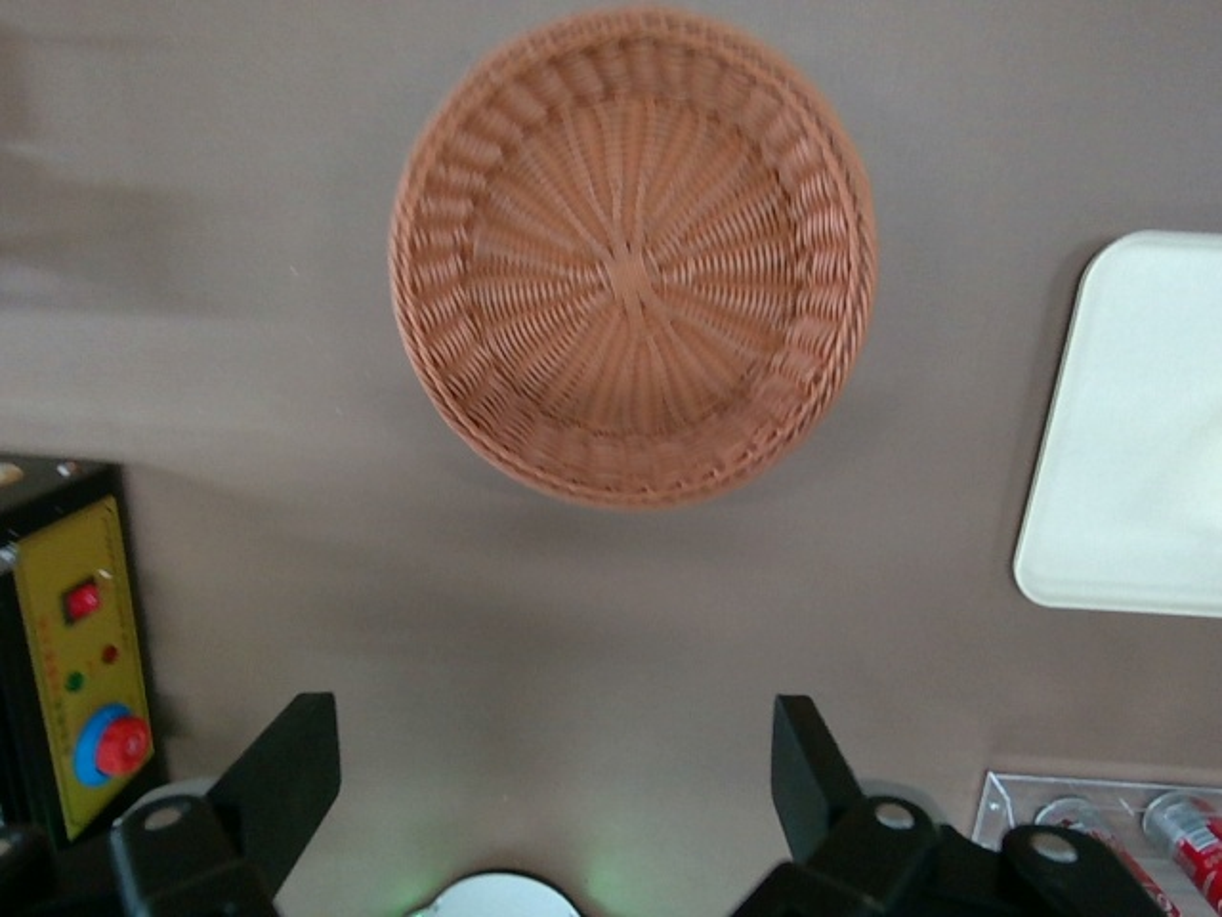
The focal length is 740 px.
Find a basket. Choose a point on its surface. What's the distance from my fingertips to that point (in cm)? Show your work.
Where the fingertips would meet: at (561, 705), depth ≈ 16.3 cm
Basket: at (634, 220), depth ≈ 47.3 cm
Ahead = object depth - fingertip depth = 47.3 - 16.3 = 31.0 cm
Right of the fingertips ≈ 2.4 cm
Down from the fingertips ≈ -21.1 cm
Distance = √(ahead² + right² + down²) = √(31.0² + 2.4² + (-21.1)²) = 37.6 cm
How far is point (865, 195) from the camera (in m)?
0.422
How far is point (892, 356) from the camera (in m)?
0.507
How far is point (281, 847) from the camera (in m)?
0.124
